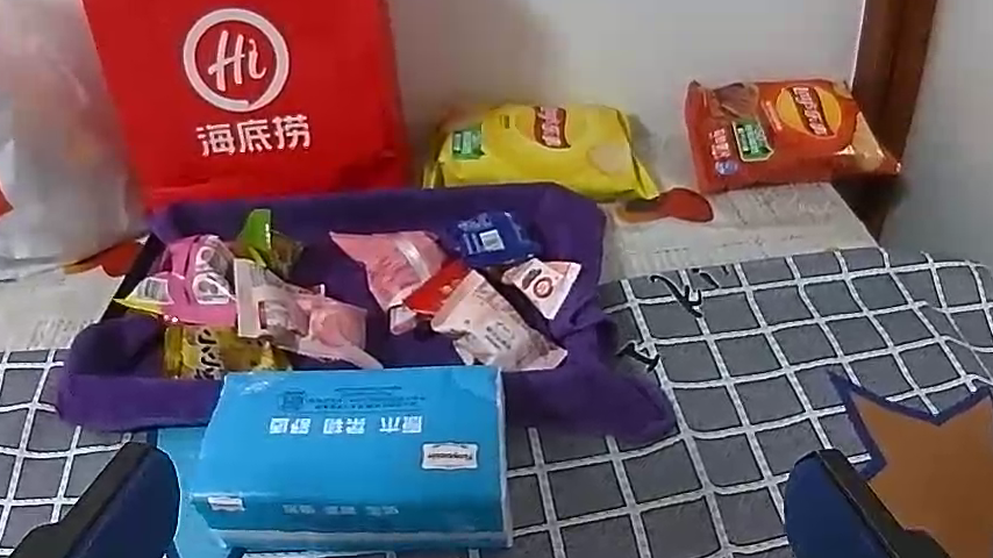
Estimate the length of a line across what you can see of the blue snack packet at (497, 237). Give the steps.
Real span ~ 5.0 cm
Edge pixels: (455, 252), (525, 229)
Span in pixels = sqrt((525 - 455)**2 + (252 - 229)**2) = 74 px
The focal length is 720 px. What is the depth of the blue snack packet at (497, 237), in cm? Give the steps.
Distance = focal length * real span / span in pixels = 720 * 5.0 / 74 = 48.6 cm
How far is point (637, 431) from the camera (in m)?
0.394
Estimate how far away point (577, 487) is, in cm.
37.2
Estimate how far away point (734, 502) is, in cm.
35.2
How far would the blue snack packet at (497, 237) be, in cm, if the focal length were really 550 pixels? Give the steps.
Distance = focal length * real span / span in pixels = 550 * 5.0 / 74 = 37.2 cm
